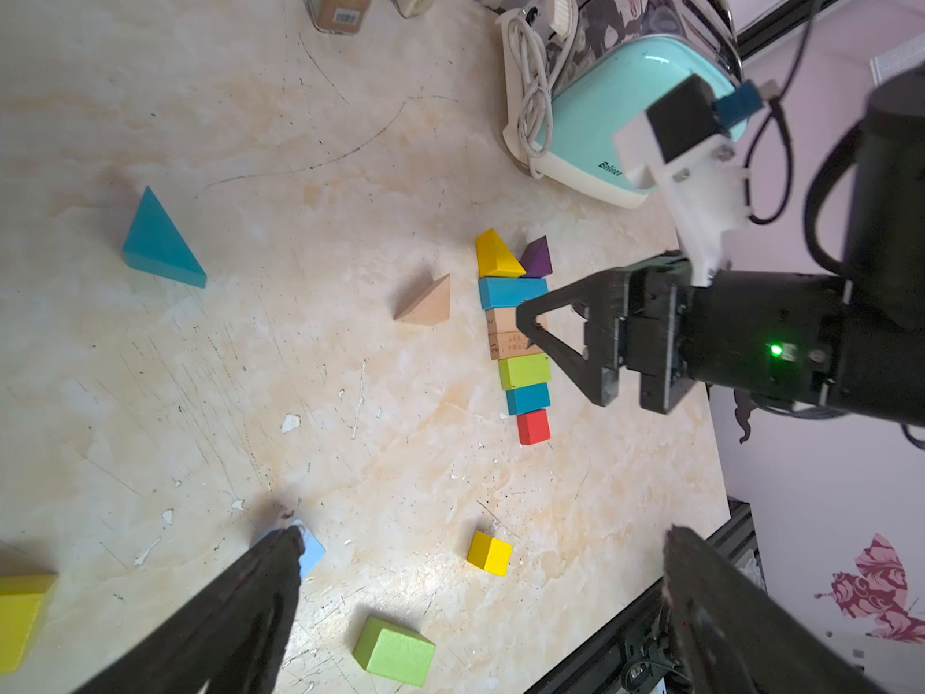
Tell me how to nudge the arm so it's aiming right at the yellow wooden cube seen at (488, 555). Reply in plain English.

Move the gripper 1.2 centimeters right and 21.8 centimeters down.

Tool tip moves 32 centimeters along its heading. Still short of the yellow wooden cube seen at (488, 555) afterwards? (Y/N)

N

